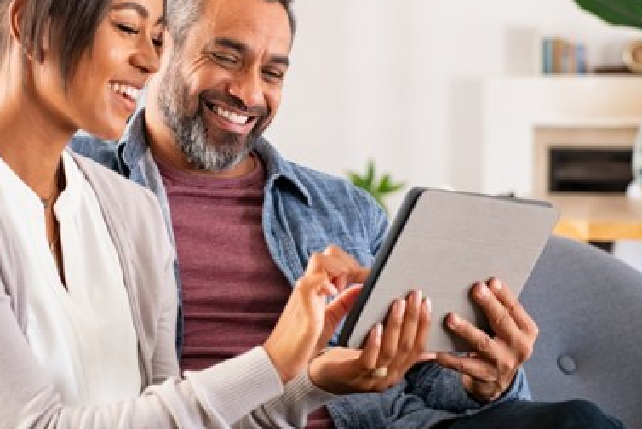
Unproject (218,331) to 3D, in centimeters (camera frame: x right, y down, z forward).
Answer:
(-14, 16, 194)

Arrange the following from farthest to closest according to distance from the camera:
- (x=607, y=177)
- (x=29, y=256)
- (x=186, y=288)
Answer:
1. (x=607, y=177)
2. (x=186, y=288)
3. (x=29, y=256)

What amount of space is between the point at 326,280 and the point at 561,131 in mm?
6245

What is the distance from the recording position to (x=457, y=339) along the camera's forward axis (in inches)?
67.7

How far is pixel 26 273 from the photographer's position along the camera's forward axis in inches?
56.8

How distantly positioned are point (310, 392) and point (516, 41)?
6.26 m

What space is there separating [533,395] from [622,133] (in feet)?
18.1

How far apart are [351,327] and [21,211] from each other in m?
0.37

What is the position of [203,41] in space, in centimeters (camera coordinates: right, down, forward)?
(-17, -25, 205)

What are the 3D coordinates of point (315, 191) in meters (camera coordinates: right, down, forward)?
(-0.01, -0.03, 2.10)

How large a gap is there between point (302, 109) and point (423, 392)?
19.5 ft

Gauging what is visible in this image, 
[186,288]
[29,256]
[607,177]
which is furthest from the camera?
[607,177]

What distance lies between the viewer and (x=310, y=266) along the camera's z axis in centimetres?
151

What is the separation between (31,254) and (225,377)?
242 millimetres

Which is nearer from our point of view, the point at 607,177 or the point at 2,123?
the point at 2,123

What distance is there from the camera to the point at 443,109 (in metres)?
7.75

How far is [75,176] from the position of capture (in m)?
1.60

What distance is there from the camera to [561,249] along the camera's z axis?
7.38ft

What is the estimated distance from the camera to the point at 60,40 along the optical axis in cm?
149

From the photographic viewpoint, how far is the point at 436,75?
7749 mm

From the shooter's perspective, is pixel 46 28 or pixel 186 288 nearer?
pixel 46 28

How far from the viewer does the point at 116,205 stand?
166 centimetres

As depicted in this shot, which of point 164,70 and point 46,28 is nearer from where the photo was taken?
point 46,28
